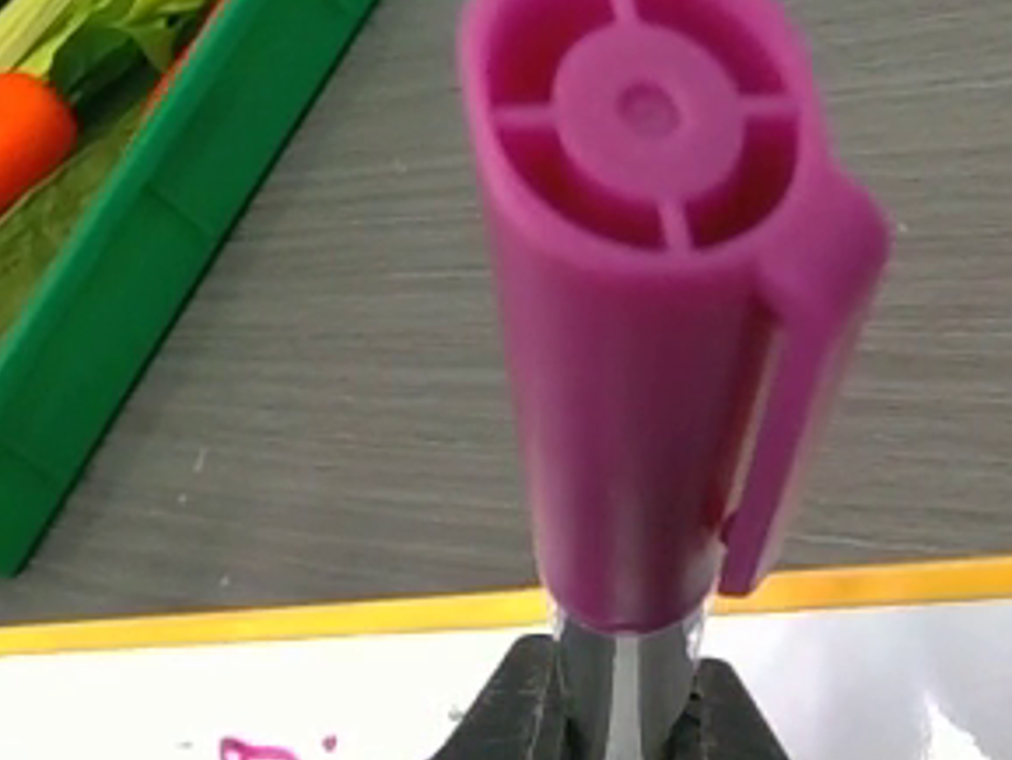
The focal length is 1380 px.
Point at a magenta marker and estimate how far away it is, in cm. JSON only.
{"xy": [639, 278], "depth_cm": 5.2}
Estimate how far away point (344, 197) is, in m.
0.575
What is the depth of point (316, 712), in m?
0.245
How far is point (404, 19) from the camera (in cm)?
61.5
